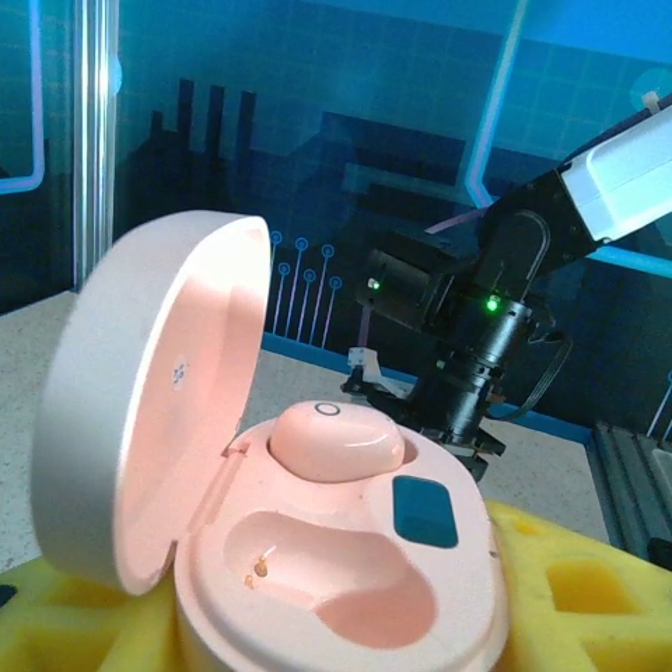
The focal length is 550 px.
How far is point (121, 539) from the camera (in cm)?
5.7
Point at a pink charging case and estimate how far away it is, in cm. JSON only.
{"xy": [324, 538], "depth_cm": 7.4}
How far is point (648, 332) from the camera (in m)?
0.627
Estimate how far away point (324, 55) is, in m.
0.627
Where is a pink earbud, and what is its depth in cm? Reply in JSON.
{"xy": [326, 441], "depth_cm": 8.8}
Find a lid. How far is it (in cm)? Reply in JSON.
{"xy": [153, 311], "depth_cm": 5.8}
